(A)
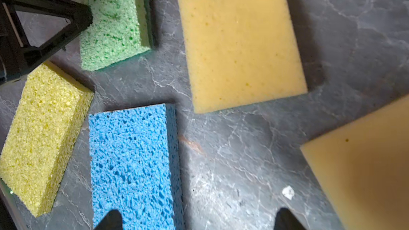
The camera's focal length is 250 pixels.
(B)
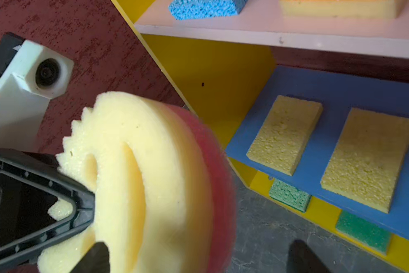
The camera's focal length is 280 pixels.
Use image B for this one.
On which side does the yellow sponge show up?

Right

